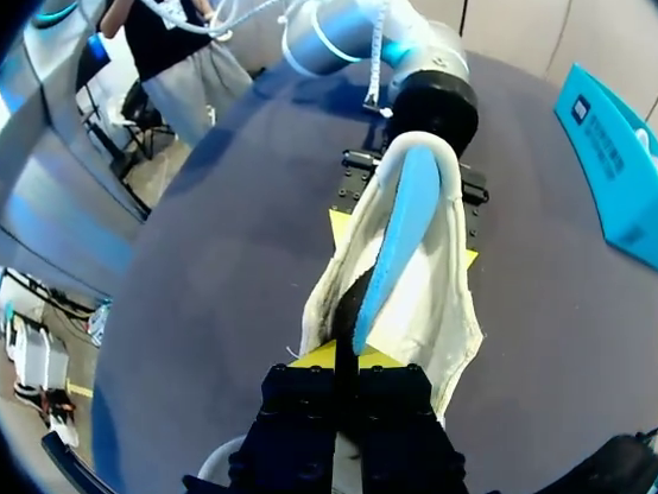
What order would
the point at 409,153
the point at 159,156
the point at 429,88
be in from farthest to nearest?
1. the point at 159,156
2. the point at 429,88
3. the point at 409,153

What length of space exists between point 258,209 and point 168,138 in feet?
7.239

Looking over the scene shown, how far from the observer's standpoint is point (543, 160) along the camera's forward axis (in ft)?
0.850

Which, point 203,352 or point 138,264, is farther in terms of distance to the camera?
point 138,264

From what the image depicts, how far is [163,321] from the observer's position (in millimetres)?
215

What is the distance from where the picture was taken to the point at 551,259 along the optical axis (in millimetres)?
196

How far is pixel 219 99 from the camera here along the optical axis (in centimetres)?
91.5

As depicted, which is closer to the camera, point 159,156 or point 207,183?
point 207,183

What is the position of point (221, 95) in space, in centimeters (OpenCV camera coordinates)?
(-49.6, -67.6, 90.1)

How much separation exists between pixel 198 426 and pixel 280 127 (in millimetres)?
373

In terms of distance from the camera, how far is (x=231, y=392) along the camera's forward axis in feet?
0.593

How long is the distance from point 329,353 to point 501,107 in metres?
0.485

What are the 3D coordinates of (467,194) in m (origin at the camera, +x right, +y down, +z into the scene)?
(0.117, -0.046, 0.187)

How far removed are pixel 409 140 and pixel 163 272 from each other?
275mm

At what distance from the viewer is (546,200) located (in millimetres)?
229

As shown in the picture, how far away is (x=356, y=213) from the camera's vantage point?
144 mm

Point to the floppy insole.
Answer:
(412, 196)

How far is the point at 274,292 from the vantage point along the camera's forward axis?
0.715 feet
